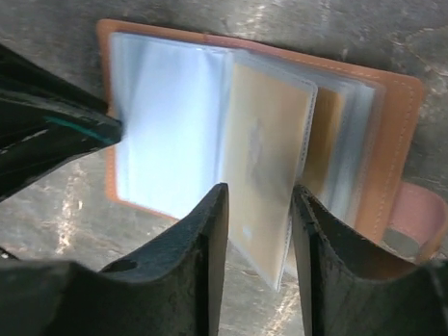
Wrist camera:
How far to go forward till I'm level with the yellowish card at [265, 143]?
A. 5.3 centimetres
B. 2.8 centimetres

B. 2.8 centimetres

